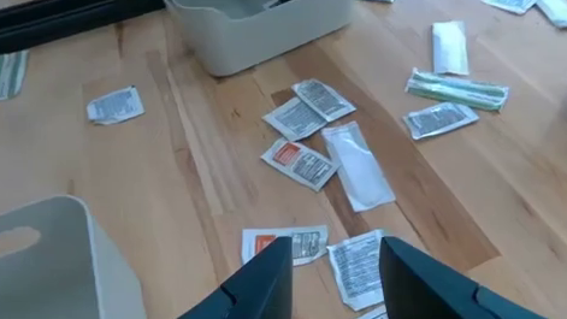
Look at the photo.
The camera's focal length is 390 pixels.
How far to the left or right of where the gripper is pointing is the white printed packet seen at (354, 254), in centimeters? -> 2.5 centimeters right
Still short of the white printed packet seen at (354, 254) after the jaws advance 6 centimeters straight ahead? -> yes
